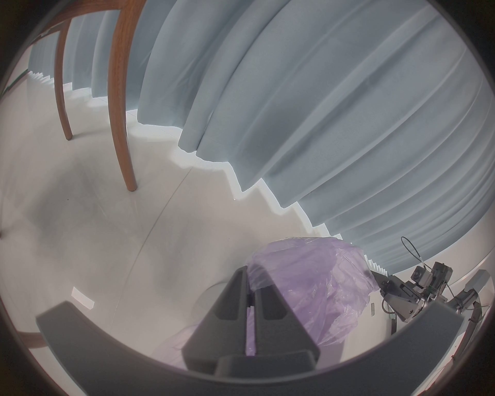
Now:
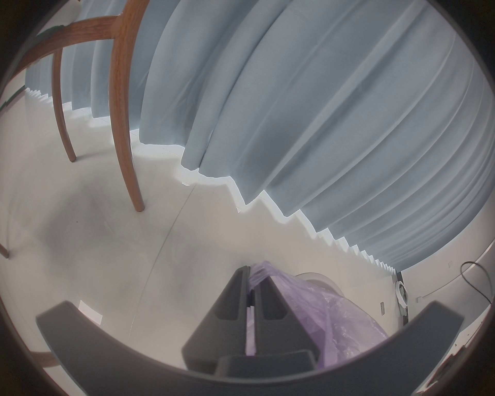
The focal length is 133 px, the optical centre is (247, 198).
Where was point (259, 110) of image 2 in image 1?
[262, 94]
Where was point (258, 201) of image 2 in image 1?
[255, 189]
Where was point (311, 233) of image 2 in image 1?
[307, 227]
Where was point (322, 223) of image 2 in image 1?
[319, 218]
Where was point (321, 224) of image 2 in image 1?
[318, 218]
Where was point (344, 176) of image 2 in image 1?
[345, 171]
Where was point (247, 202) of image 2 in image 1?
[243, 189]
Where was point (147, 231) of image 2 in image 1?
[138, 212]
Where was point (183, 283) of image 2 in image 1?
[172, 268]
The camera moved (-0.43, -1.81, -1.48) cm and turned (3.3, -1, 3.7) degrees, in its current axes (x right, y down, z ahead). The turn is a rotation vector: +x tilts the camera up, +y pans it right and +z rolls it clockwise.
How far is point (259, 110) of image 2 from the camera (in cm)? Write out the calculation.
Match in image 1: (262, 94)
Lens distortion: too large to triangulate
Depth by eye ≈ 31.8 cm
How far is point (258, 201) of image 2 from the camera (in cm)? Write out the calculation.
Match in image 1: (255, 189)
Lens distortion: small
With the camera's turn undone = (255, 189) rotated by (-3.3, 1, -3.7) degrees = (257, 196)
Shift in y = 196 - 201 = -5 px, too small to triangulate
Depth by eye ≈ 57.2 cm
